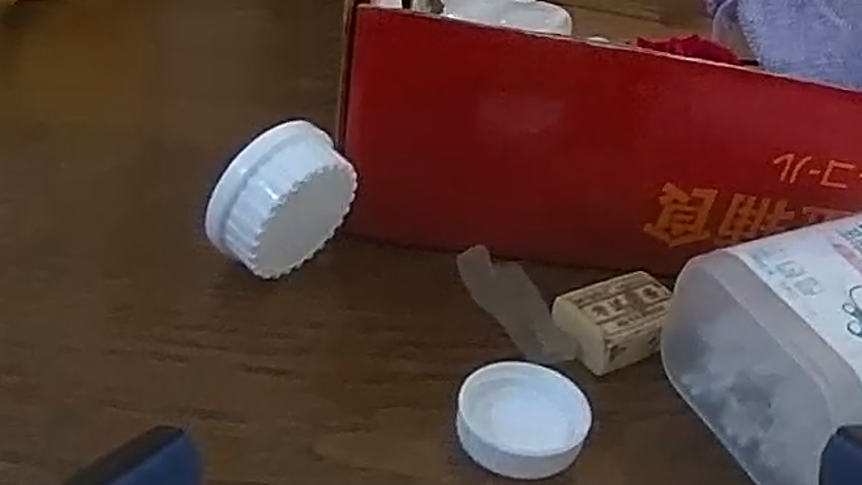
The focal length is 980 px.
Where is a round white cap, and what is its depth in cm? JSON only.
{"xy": [275, 205], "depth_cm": 23.1}
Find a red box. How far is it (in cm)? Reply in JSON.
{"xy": [536, 146], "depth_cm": 25.7}
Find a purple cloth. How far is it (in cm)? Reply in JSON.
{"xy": [805, 22], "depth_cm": 35.1}
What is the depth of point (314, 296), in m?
0.252
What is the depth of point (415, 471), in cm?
20.8
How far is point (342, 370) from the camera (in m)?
0.231
